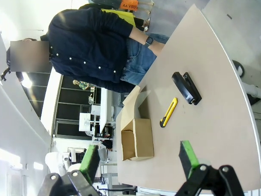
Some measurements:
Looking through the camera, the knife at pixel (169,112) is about 56 cm away.
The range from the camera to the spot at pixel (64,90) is 686 cm.
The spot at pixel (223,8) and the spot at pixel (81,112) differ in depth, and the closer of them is the spot at pixel (223,8).
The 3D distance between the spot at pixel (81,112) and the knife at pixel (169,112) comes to 648 cm.
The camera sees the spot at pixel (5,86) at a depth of 200 cm.
